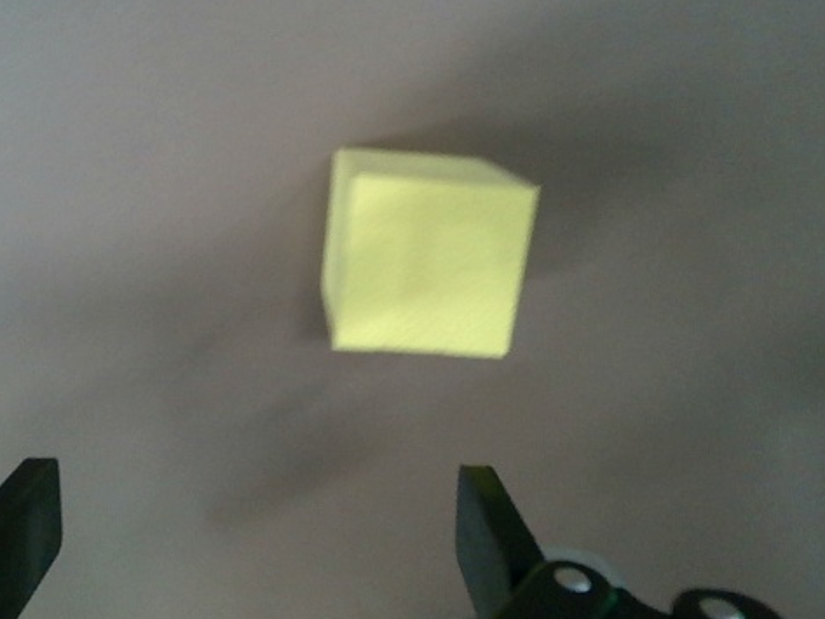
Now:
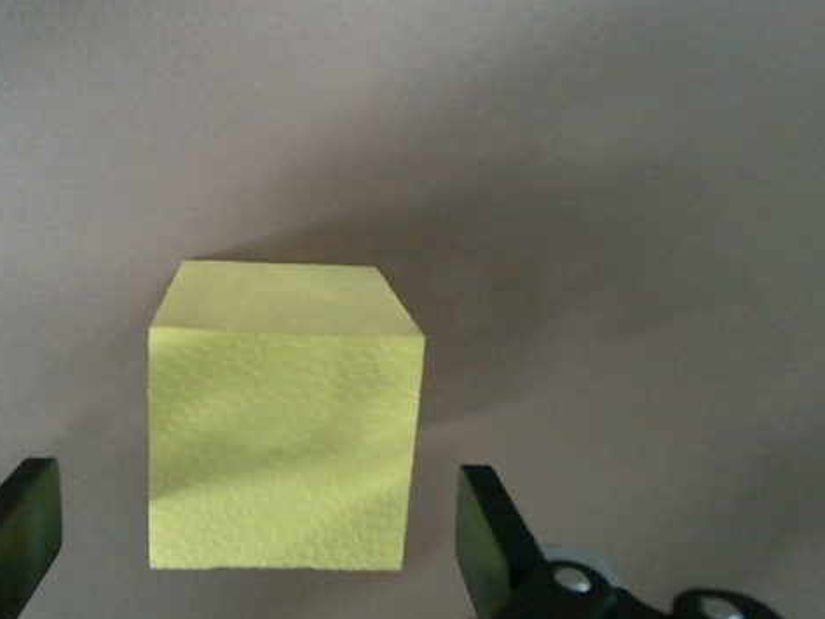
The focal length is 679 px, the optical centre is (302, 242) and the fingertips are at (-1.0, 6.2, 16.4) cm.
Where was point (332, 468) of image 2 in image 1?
[459, 289]
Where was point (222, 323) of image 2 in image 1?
[395, 173]
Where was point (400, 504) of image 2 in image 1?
[506, 317]
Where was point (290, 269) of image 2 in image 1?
[422, 154]
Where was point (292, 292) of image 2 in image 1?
[432, 163]
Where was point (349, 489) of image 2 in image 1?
[470, 306]
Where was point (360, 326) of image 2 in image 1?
[490, 181]
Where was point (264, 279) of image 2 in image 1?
[407, 157]
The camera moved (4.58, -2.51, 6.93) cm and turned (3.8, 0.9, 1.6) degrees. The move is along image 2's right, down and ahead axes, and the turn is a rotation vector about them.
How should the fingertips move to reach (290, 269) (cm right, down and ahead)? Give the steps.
Match in image 1: (422, 154)
Lens distortion: small
Corrected for the turn = (422, 154) rotated by (-3.8, -0.9, -1.6) degrees = (408, 197)
Disparity in x = 408 − 290 = 118 px
Pixels from centre = 408 − 302 = 106 px
Depth = (focal length × move right − pixels from centre × move ahead) ÷ disparity = (679 × 4.58 − 106 × 6.93) ÷ 118 = (3109.82 − 734.58) ÷ 118 = 2375.24 ÷ 118 = 20.1 cm
Right of the camera = (x − centre x) × depth ÷ focal length = (290 − 302) × 20.1 ÷ 679 = -0.4 cm
Down from the camera = (y − centre y) × depth ÷ focal length = (269 − 242) × 20.1 ÷ 679 = 0.8 cm
Offset = (right, down, depth) − fingertips = (-0.4, 0.8, 20.1) − (-1.0, 6.2, 16.4) = (0.6, -5.4, 3.7) cm
Between the fingers? no
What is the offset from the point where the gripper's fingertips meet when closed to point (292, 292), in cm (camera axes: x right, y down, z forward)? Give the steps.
Match in image 1: (432, 163)
Lens distortion: small
Corrected for the turn = (432, 163) rotated by (-3.8, -0.9, -1.6) degrees = (419, 205)
Disparity in x = 419 − 292 = 127 px
Pixels from centre = 419 − 302 = 117 px
Depth = (focal length × move right − pixels from centre × move ahead) ÷ disparity = (679 × 4.58 − 117 × 6.93) ÷ 127 = (3109.82 − 810.81) ÷ 127 = 2299.01 ÷ 127 = 18.1 cm
Right of the camera = (x − centre x) × depth ÷ focal length = (292 − 302) × 18.1 ÷ 679 = -0.3 cm
Down from the camera = (y − centre y) × depth ÷ focal length = (292 − 242) × 18.1 ÷ 679 = 1.3 cm
Offset = (right, down, depth) − fingertips = (-0.3, 1.3, 18.1) − (-1.0, 6.2, 16.4) = (0.7, -4.9, 1.7) cm
Between the fingers? no
